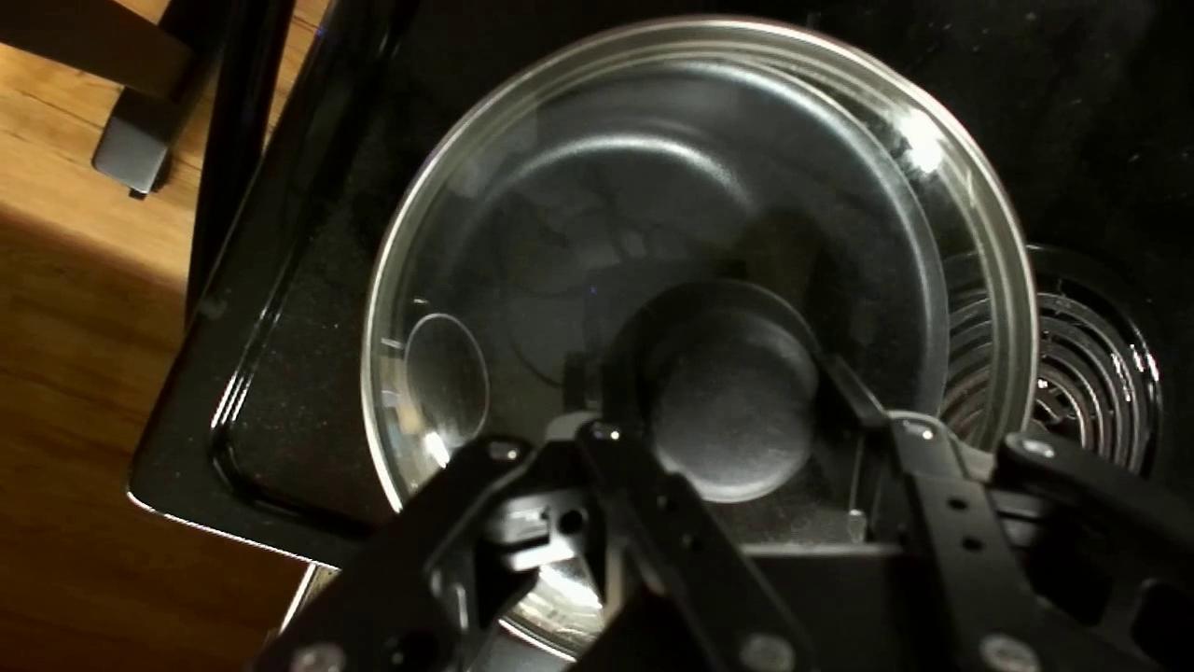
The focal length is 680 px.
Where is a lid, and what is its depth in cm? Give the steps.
Position in the image: (711, 160)
Endpoints: (383, 246), (1033, 308)
Size in the image = sqrt((1033 - 383)**2 + (308 - 246)**2) = 653 px
Actual size ~ 18.7 cm
Depth = focal length * actual size / size in the image = 680 * 18.7 / 653 = 19.5 cm
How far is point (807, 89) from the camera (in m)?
0.196
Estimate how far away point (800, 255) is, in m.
0.208
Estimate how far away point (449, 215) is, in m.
0.196
